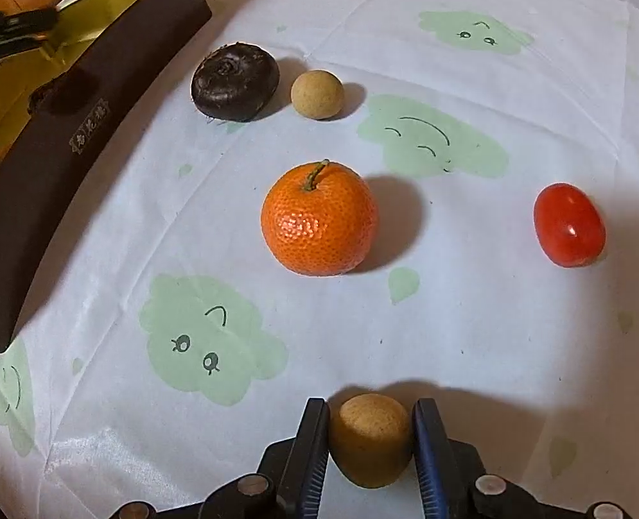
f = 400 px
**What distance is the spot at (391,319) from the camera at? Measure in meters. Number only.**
0.13

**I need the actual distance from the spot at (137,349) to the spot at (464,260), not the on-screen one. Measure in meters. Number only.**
0.14

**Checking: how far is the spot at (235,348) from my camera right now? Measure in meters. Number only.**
0.14

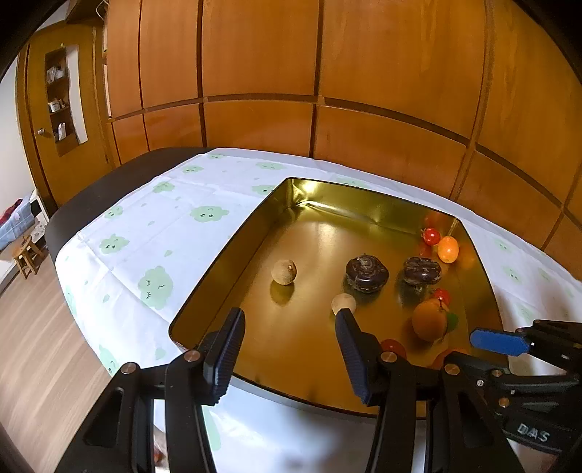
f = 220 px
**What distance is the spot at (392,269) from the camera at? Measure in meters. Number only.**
0.26

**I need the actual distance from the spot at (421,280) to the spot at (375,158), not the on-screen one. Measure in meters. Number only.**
0.38

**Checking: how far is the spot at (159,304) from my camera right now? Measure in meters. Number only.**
0.21

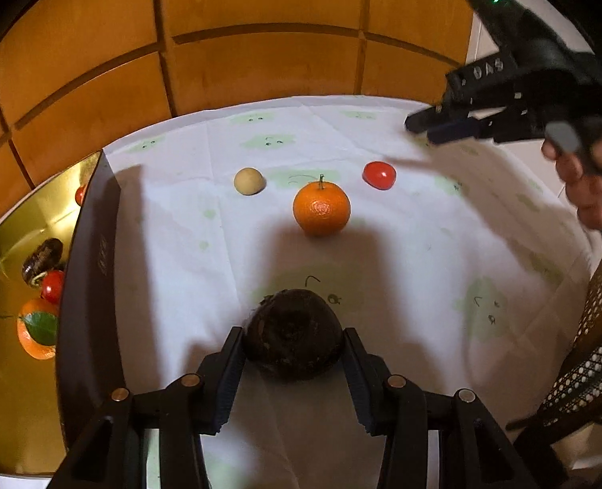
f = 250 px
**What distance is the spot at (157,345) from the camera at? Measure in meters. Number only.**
0.11

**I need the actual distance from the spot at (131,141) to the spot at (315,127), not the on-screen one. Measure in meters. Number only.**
0.30

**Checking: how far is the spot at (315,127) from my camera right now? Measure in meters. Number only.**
0.32

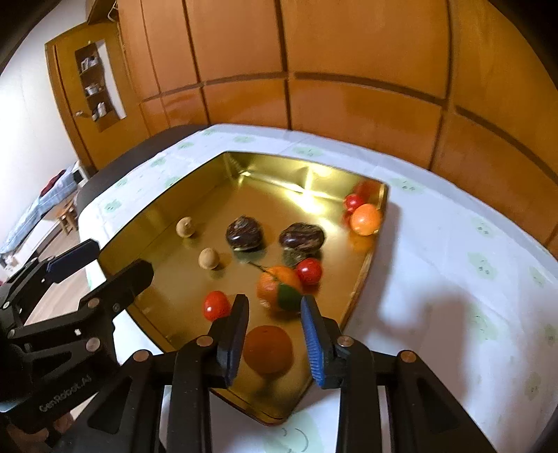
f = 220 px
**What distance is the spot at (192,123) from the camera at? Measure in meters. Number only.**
0.78

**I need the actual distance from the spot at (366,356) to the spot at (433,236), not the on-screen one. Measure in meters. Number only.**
0.26

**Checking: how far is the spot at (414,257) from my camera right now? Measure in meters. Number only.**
0.22

